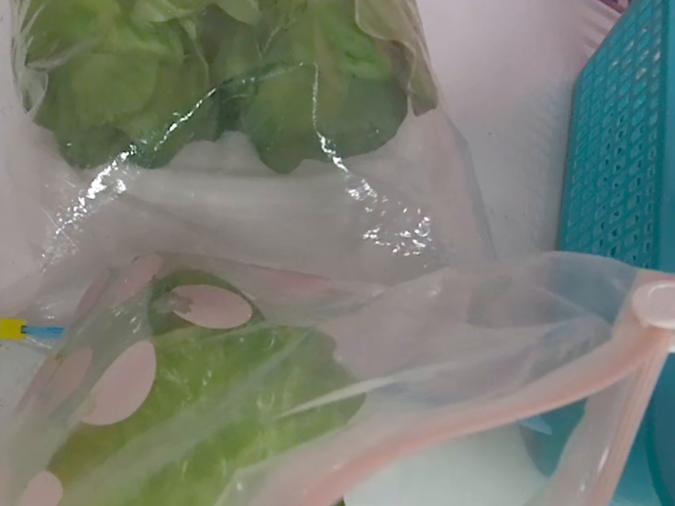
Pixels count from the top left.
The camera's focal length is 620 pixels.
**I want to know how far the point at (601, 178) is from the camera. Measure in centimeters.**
39.3

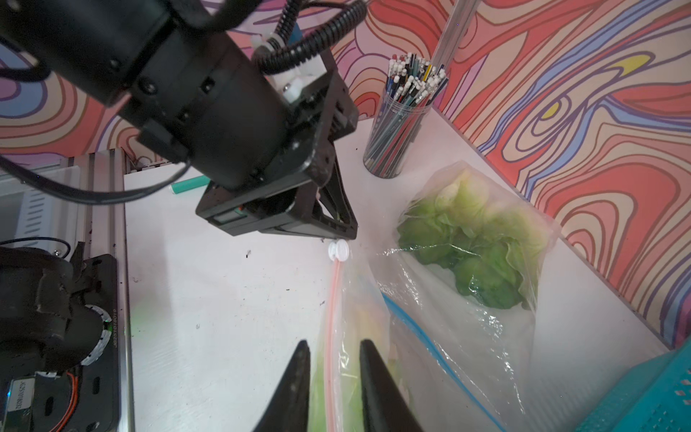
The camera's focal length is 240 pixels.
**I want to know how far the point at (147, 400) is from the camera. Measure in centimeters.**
26.7

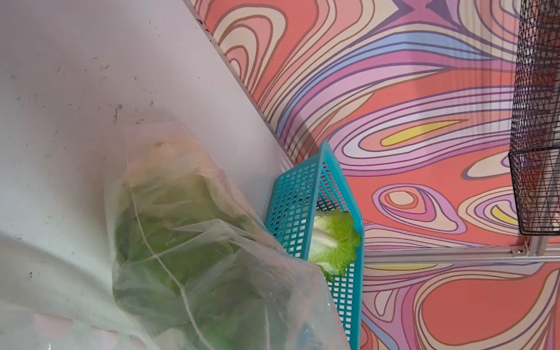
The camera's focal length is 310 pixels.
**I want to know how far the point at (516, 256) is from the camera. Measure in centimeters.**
83.0

